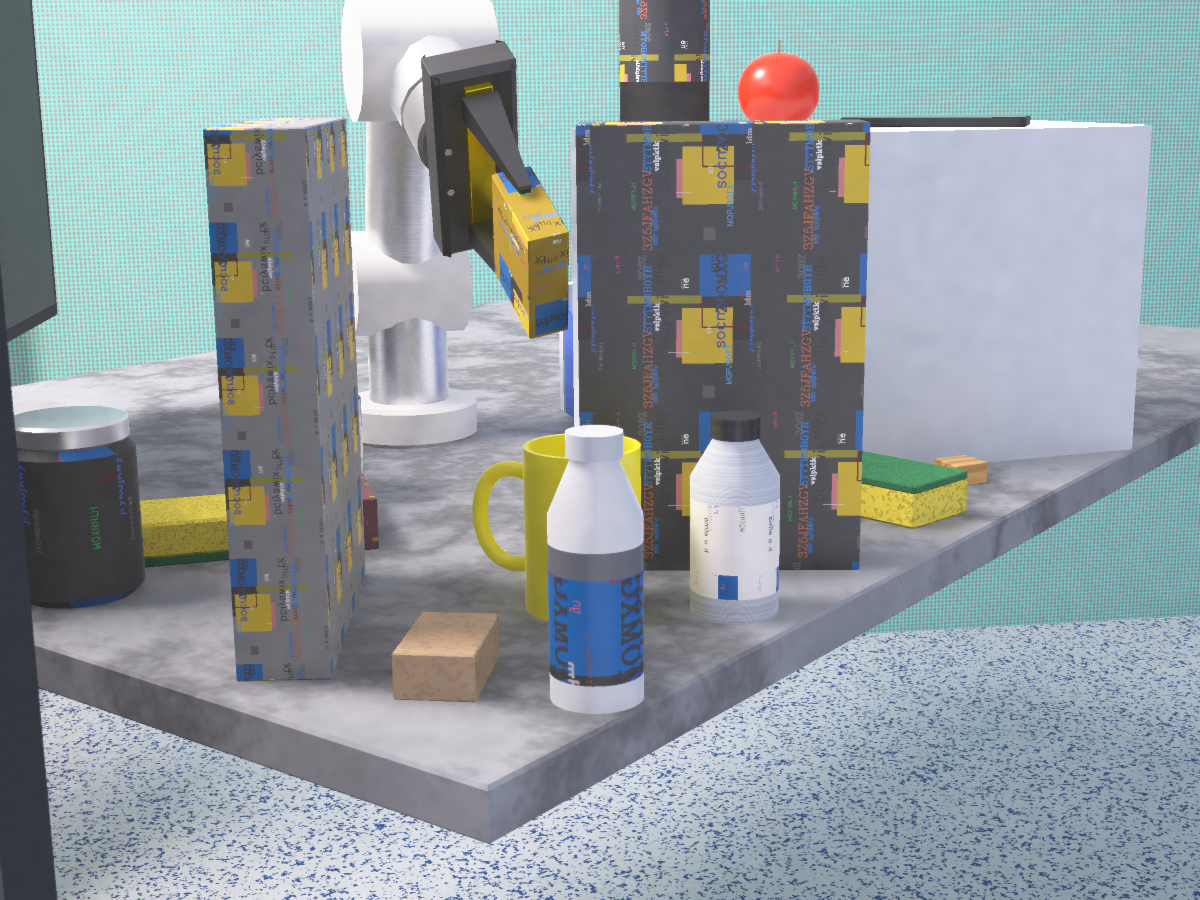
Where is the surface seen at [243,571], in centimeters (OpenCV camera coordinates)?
(-19.3, 6.6, 90.0)

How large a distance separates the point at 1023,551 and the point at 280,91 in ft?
6.141

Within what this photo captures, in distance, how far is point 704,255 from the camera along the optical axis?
3.486ft

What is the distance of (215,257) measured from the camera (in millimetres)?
862

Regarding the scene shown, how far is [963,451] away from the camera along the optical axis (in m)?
1.398

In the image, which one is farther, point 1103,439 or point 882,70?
point 882,70

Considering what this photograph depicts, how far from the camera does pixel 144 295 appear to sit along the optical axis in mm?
3307

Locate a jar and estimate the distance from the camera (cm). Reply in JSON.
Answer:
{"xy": [79, 505], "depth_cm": 102.6}

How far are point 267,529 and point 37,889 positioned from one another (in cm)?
34.6

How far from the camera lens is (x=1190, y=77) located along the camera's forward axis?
3.503 m

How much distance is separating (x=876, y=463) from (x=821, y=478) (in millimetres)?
186

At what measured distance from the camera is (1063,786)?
288.6cm

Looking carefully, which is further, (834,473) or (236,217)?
(834,473)

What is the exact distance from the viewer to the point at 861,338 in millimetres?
1072

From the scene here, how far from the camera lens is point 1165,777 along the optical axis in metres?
2.919

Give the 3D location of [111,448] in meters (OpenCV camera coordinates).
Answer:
(-0.305, -0.001, 1.037)

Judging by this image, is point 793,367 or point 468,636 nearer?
point 468,636

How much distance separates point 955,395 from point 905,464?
14.9cm
